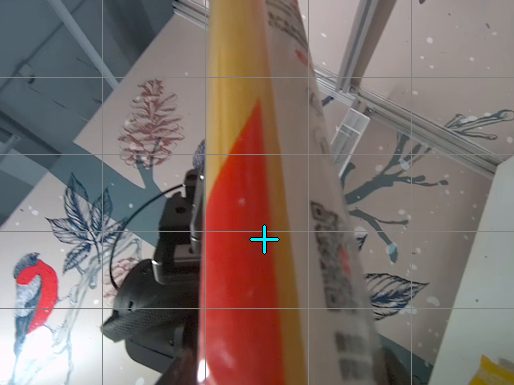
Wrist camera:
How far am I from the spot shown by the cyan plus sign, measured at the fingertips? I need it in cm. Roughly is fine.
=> around 4 centimetres
